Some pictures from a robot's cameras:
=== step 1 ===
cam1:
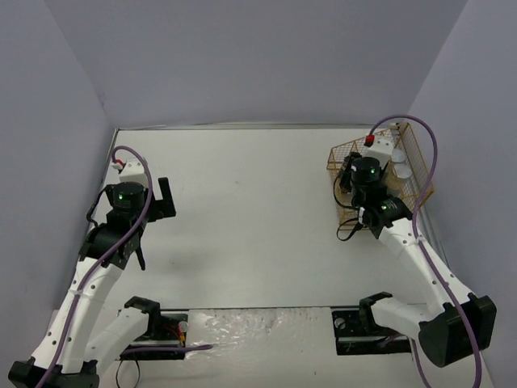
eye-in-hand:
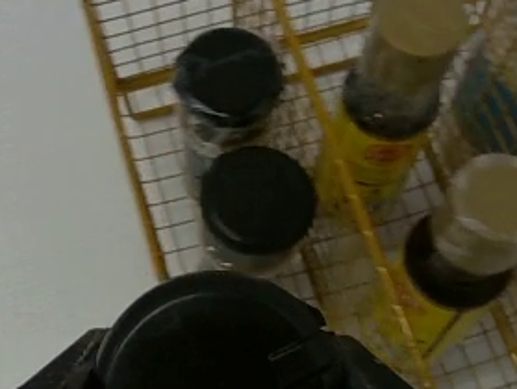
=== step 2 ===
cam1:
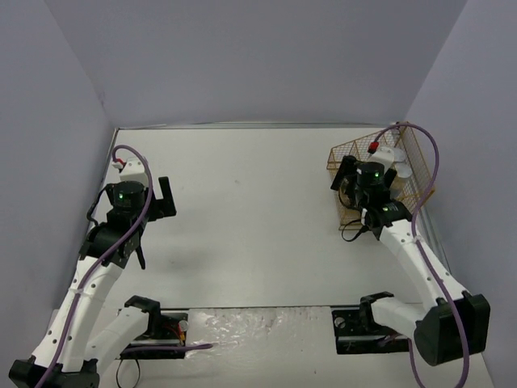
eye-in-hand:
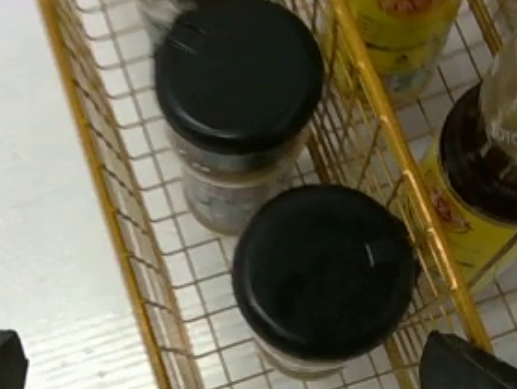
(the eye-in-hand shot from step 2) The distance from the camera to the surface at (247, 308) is 163 millimeters.
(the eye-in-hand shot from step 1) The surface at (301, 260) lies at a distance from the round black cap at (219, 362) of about 263 millimeters.
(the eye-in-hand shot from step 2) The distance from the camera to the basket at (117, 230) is 189 millimeters.
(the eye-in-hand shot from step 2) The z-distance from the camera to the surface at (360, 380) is 288 millimeters.
